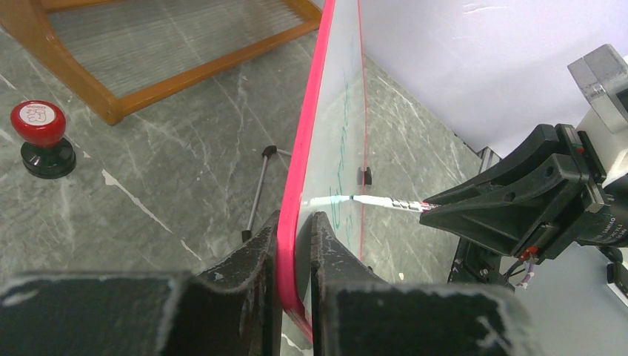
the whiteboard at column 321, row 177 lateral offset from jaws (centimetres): 1 to the right
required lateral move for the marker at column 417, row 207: right
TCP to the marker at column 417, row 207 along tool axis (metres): 0.08
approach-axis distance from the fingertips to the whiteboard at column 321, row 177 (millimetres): 16
